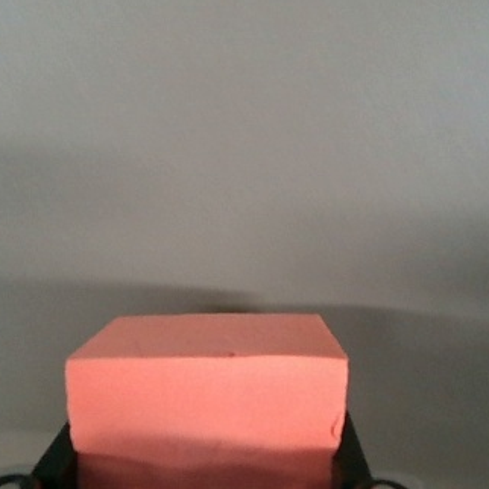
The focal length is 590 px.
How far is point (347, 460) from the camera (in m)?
0.13
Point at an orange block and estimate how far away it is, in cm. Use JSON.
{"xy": [205, 418], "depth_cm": 12.6}
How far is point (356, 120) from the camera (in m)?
0.22
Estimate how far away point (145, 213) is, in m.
0.22
